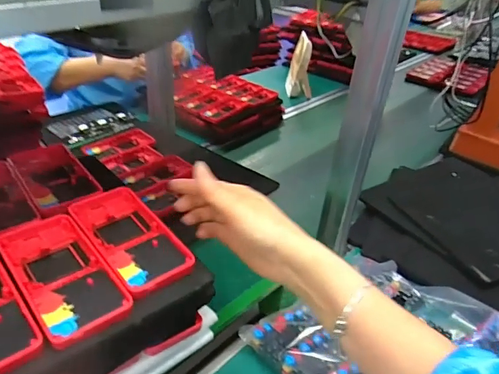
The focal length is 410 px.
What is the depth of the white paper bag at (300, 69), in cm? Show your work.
Edge pixels: (301, 31), (300, 94)
Actual span ≈ 20.7 cm
Span in the image = √((301 - 300)² + (94 - 31)²) = 63 px
Distance = focal length · actual span / span in the image = 410 · 20.7 / 63 = 134.7 cm
